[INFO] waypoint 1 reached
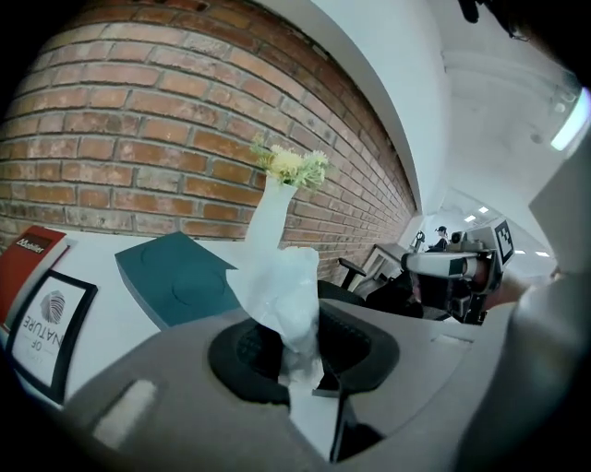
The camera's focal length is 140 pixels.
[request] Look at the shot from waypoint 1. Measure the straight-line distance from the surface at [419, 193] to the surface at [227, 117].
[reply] 161.5 cm
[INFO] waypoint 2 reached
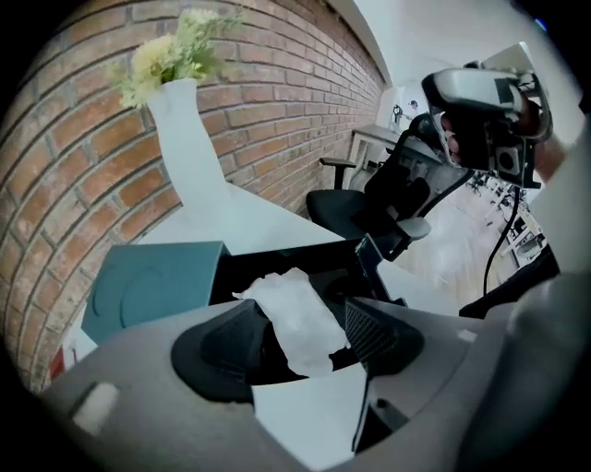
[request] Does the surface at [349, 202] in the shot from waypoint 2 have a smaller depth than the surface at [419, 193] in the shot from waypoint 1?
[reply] yes
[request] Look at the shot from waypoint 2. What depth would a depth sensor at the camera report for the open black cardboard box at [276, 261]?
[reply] 17.1 cm
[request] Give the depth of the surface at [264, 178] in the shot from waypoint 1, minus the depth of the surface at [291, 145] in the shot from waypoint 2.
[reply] -12.8 cm
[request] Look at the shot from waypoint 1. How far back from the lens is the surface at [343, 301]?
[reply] 82.9 cm
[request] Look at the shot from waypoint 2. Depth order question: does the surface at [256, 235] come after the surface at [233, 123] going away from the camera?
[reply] no
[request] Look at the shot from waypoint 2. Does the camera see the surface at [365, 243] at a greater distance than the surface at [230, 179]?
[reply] no
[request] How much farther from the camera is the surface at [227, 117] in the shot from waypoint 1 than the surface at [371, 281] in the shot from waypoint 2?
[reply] 9.5 cm
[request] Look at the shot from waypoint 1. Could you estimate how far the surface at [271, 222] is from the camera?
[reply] 33.3 cm
